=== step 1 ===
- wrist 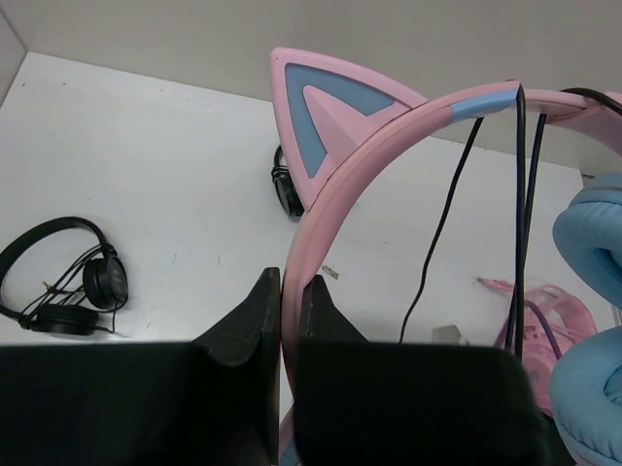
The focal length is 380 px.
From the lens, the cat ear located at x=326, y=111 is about 4.7 in away.
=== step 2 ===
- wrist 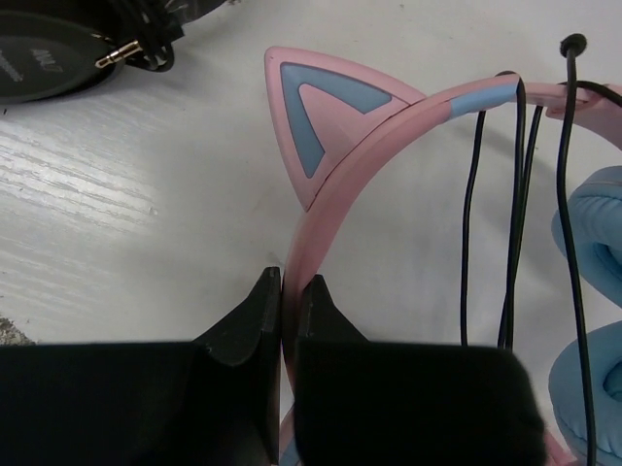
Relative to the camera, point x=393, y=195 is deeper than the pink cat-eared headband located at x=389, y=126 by 3.3 in.
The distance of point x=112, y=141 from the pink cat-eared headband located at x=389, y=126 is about 4.4 in.
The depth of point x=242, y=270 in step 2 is 7.1 in.
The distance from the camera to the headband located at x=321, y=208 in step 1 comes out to 4.7 in.
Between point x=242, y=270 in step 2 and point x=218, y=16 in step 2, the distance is 4.4 in.
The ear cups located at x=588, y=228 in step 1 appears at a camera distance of 5.7 in.
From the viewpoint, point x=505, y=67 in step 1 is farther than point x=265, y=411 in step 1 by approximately 20.1 in.
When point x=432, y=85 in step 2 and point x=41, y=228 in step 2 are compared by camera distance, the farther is point x=432, y=85 in step 2.
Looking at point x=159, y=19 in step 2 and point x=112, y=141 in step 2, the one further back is point x=112, y=141 in step 2.
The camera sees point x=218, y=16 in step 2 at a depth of 6.4 in.
